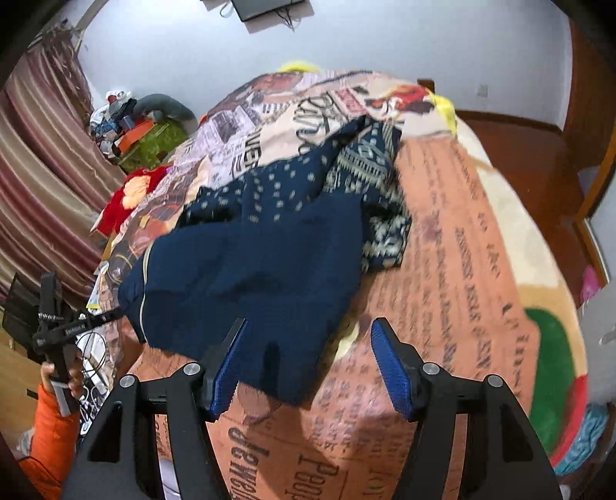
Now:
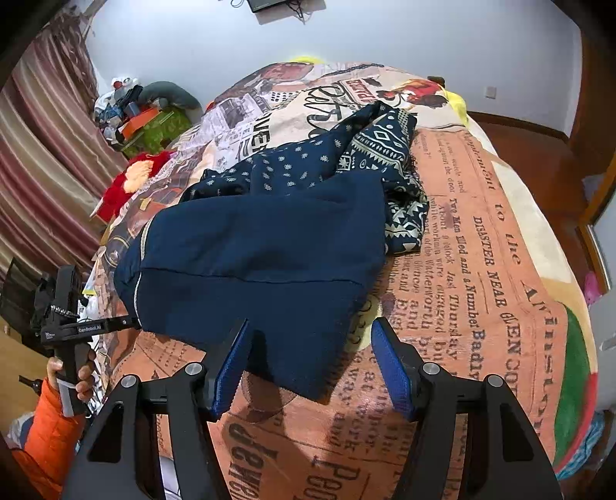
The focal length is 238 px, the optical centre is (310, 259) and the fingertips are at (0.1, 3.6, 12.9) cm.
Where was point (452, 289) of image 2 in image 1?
[427, 305]
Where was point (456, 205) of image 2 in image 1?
[438, 218]
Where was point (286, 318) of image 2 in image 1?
[273, 337]
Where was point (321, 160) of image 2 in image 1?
[308, 179]
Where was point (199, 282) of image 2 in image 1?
[198, 303]
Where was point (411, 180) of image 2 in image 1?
[392, 197]
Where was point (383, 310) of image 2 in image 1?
[360, 329]
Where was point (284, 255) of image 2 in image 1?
[273, 277]
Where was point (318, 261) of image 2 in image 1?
[303, 283]
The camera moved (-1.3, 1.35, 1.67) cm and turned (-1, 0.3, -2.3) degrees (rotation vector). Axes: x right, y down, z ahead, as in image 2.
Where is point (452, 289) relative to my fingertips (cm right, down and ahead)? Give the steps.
Same point in image 1: (427, 305)
Lens distortion: too large to triangulate
Estimated depth ≈ 13.7 cm
Right of the camera ≈ 9.4 cm
Down from the camera ≈ 2.0 cm
Offset = (right, down, depth) - fingertips = (9.4, 2.0, 13.7) - (0.1, 3.6, 12.9) = (9.3, -1.6, 0.8) cm
Is that point where the fingertips would close? no
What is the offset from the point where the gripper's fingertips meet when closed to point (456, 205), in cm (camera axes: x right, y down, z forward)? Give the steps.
Same point in image 1: (438, 218)
Lens distortion: too large to triangulate
Estimated depth ≈ 20.2 cm
Right of the camera ≈ 14.6 cm
Down from the camera ≈ -5.4 cm
Offset = (right, down, depth) - fingertips = (14.6, -5.4, 20.2) - (0.1, 3.6, 12.9) = (14.5, -9.0, 7.3) cm
Is that point where the fingertips would close? no
